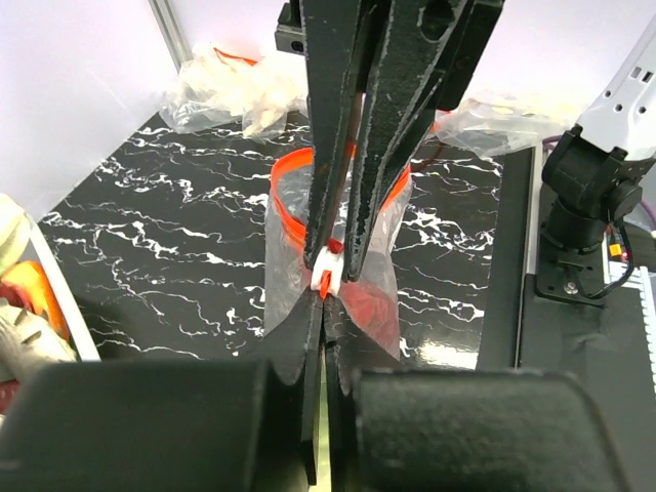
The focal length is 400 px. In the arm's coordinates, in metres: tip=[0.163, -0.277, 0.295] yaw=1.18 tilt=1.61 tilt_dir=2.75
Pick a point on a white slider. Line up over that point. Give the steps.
White slider: pixel (328, 269)
Where the gripper would land: (324, 301)
Error right in the image ≈ 0.004 m
Error up in the image ≈ -0.002 m
Image right, in the arm's axes = (cos(yaw), sin(yaw)) = (cos(1.18), sin(1.18)) = (0.381, 0.925)
Image up, in the arm's axes = (-sin(yaw), cos(yaw)) = (-0.925, 0.381)
Move = error right × image right + error up × image up = 0.004 × (0.381, 0.925) + (-0.002) × (-0.925, 0.381) = (0.003, 0.003) m
New position = tip + move = (0.163, -0.277) + (0.003, 0.003) = (0.166, -0.274) m
Length of the move = √(0.003² + 0.003²) = 0.004 m
Lined up before moving (within 0.02 m)? 0.004 < 0.02, so yes
